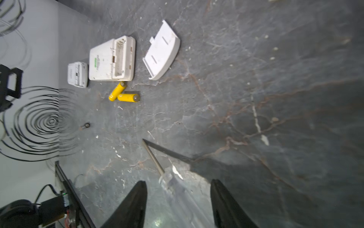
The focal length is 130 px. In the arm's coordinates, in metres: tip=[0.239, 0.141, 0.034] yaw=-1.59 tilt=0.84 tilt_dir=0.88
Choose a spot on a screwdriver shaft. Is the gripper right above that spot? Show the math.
Screwdriver shaft: at (152, 156)
Where the gripper would land: (196, 173)
Offset right in the picture ≈ -0.062 m
Offset up in the picture ≈ 0.003 m
Picture right, in the arm's axes = (cos(yaw), sin(yaw)) = (cos(-1.59), sin(-1.59)) = (-0.019, -1.000)
Picture up, in the arm's axes = (-sin(yaw), cos(yaw)) = (1.000, -0.019)
Move = offset right · picture right + offset up · picture up = -0.062 · (-0.019, -1.000) + 0.003 · (1.000, -0.019) = (0.004, 0.062) m
New position = tip + move = (0.239, 0.141) + (0.004, 0.062) = (0.243, 0.203) m
Distance to move = √(0.004² + 0.062²) = 0.062 m
Lined up (within 0.02 m)? 0.062 ≥ 0.02, so no
